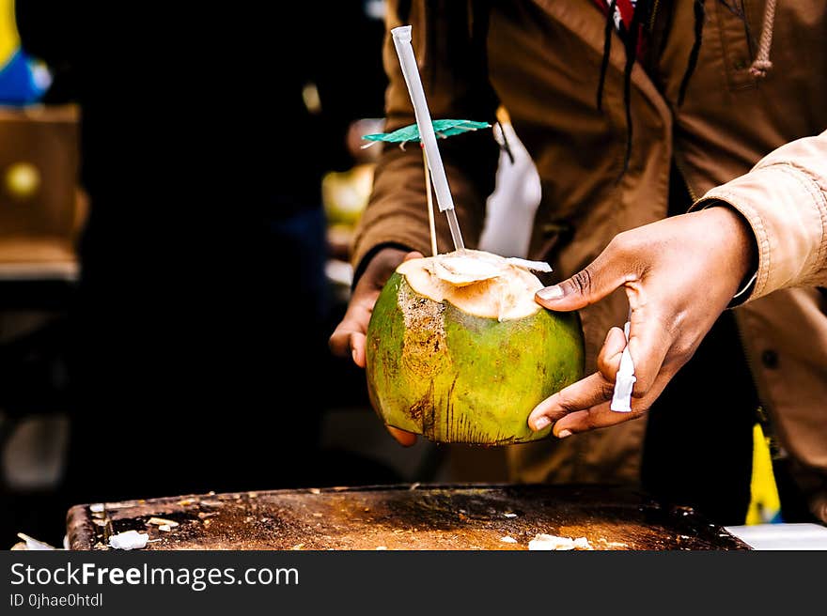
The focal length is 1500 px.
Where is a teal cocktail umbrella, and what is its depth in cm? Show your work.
Location: (415, 138)
Opposite edges: (433, 120), (434, 254)
Span in pixels = sqrt((434 - 433)^2 + (254 - 120)^2) = 134 px
Actual span: about 9.7 cm
Depth = focal length * actual span / span in pixels = 1500 * 9.7 / 134 = 108.6 cm
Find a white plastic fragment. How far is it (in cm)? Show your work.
Location: (624, 379)
Opposite edges: (621, 412), (629, 322)
Span in pixels = sqrt((629 - 621)^2 + (412 - 322)^2) = 90 px
Actual span: about 5.9 cm
Depth = focal length * actual span / span in pixels = 1500 * 5.9 / 90 = 98.3 cm
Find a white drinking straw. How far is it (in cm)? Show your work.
Location: (427, 130)
Opposite edges: (398, 27), (459, 249)
Span in pixels = sqrt((459 - 398)^2 + (249 - 27)^2) = 230 px
Actual span: about 16.3 cm
Depth = focal length * actual span / span in pixels = 1500 * 16.3 / 230 = 106.3 cm
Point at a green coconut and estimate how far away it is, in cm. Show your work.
Location: (467, 349)
Opposite edges: (367, 347), (582, 351)
Span in pixels = sqrt((582 - 367)^2 + (351 - 347)^2) = 215 px
Actual span: about 15.0 cm
Depth = focal length * actual span / span in pixels = 1500 * 15.0 / 215 = 104.7 cm
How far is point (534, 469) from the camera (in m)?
1.348
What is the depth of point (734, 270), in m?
1.004
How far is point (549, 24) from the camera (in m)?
1.206
